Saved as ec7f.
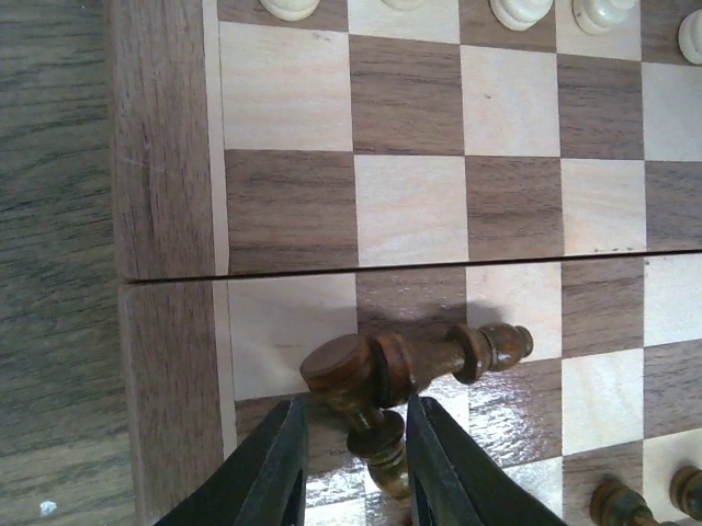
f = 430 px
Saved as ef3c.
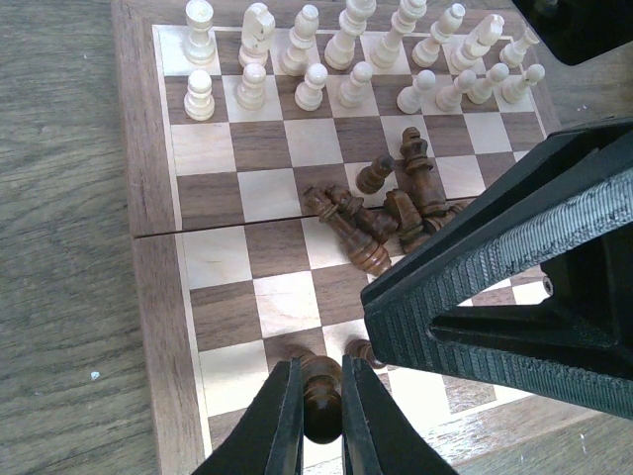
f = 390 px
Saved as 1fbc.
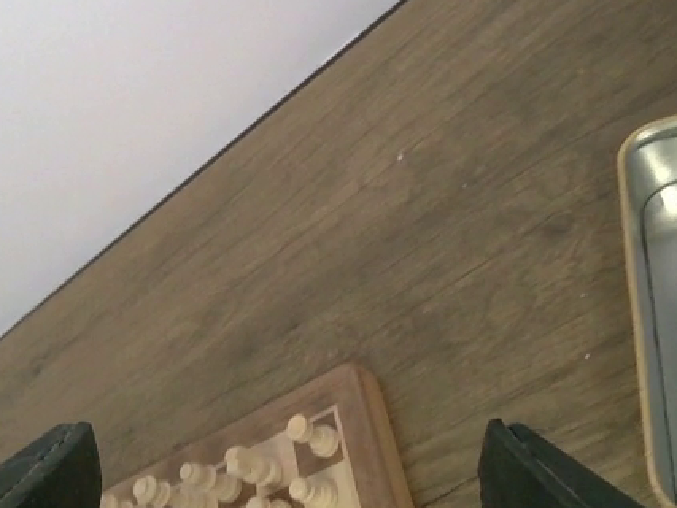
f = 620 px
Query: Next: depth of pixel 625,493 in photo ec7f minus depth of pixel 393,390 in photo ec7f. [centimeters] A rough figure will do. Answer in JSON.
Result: {"result_cm": 3}
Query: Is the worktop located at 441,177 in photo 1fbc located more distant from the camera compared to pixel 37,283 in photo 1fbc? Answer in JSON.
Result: {"result": false}
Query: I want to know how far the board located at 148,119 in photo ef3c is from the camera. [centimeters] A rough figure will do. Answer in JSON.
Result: {"result_cm": 20}
